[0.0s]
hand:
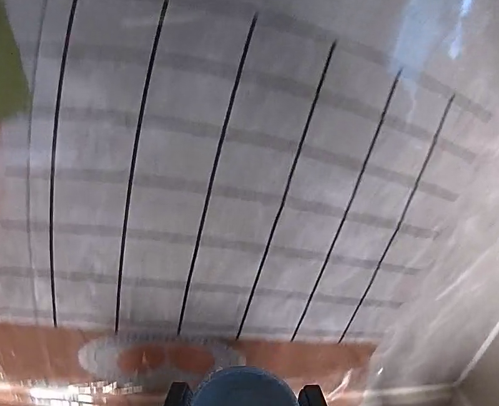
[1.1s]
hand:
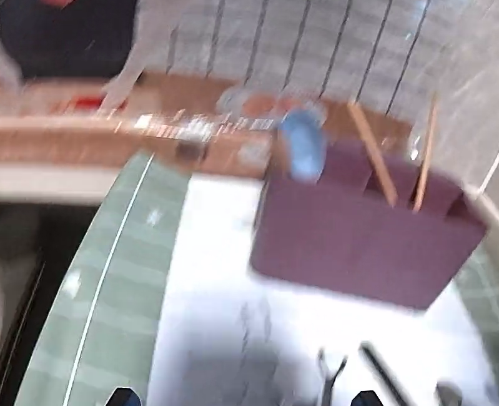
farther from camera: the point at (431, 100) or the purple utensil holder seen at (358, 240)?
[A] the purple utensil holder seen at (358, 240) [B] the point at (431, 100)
B

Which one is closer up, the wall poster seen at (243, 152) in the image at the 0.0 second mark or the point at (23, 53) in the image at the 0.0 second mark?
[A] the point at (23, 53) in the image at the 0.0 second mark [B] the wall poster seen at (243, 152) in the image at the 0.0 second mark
A

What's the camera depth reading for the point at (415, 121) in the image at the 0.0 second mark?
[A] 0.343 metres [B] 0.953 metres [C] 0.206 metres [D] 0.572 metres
C

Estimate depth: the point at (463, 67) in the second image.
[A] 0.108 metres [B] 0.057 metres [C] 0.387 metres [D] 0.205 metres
C

